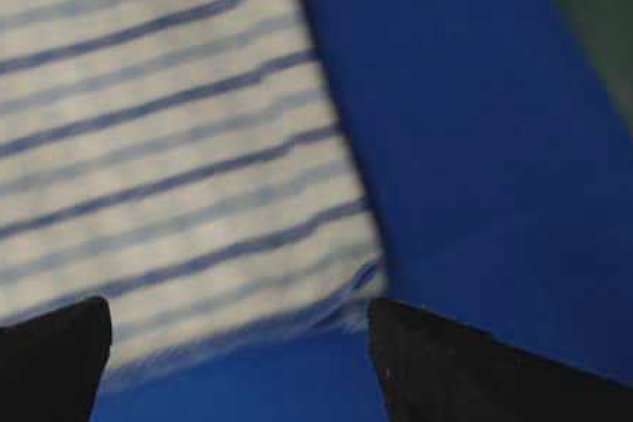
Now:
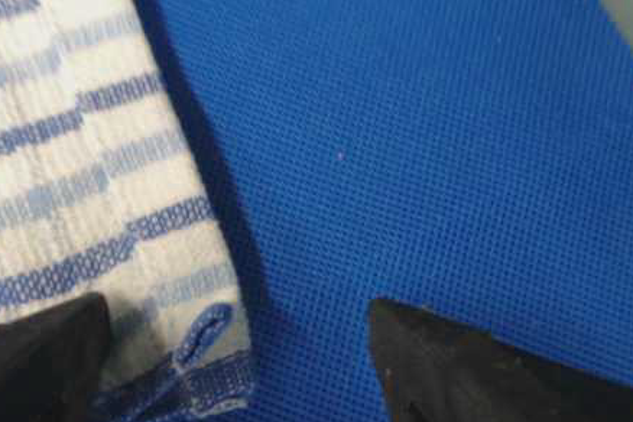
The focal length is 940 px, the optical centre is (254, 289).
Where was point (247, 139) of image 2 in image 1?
[391, 167]
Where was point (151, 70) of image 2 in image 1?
[334, 121]
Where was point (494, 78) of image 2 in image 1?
[548, 140]
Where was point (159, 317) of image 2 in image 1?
[335, 265]
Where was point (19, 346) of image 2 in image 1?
on the gripper
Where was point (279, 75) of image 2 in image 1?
[412, 130]
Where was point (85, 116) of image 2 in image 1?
[294, 147]
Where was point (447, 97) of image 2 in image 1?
[517, 150]
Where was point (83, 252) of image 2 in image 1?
[289, 228]
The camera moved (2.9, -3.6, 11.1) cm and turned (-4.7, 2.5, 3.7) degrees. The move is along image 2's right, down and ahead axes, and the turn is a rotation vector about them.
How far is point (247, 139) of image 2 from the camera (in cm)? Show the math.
In image 1: (391, 167)
Lens distortion: small
Corrected for the turn = (391, 167) rotated by (4.7, -2.5, -3.7) degrees = (340, 81)
Shift in x = 340 - 247 = 93 px
Pixels from centre = 340 - 254 = 86 px
Depth = (focal length · move right - pixels from centre · move ahead) / shift = (940 · 2.9 - 86 · 11.1) / 93 = (2726 - 954.6) / 93 = 1771.4 / 93 = 19.0 cm
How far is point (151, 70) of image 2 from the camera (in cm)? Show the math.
In image 1: (334, 121)
Lens distortion: small
Corrected for the turn = (334, 121) rotated by (4.7, -2.5, -3.7) degrees = (280, 37)
Shift in x = 280 - 151 = 129 px
Pixels from centre = 280 - 254 = 26 px
Depth = (focal length · move right - pixels from centre · move ahead) / shift = (940 · 2.9 - 26 · 11.1) / 129 = (2726 - 288.6) / 129 = 2437.4 / 129 = 18.9 cm
